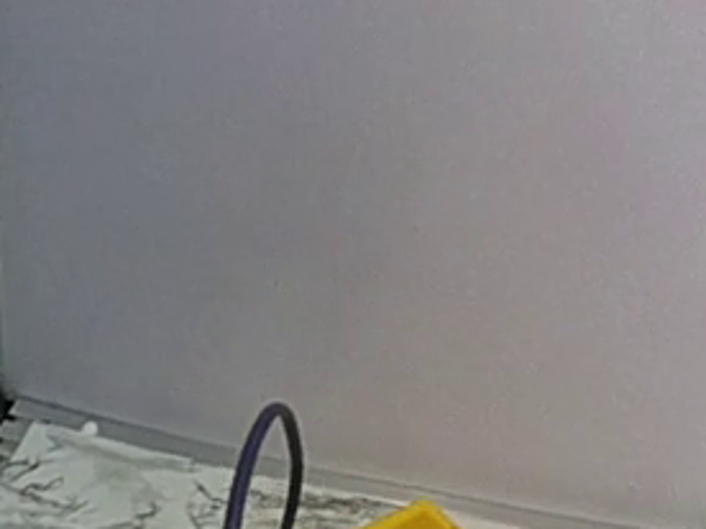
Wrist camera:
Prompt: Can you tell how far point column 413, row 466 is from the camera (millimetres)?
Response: 697 millimetres.

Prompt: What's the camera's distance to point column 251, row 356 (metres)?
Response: 0.657 metres.

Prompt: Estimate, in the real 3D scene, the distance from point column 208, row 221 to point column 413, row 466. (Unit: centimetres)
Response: 26.6 centimetres.

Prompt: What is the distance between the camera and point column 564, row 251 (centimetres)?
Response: 58.5 centimetres.

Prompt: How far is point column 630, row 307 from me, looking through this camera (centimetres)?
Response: 60.0 centimetres.

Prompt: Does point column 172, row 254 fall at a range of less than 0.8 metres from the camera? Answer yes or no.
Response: Yes.

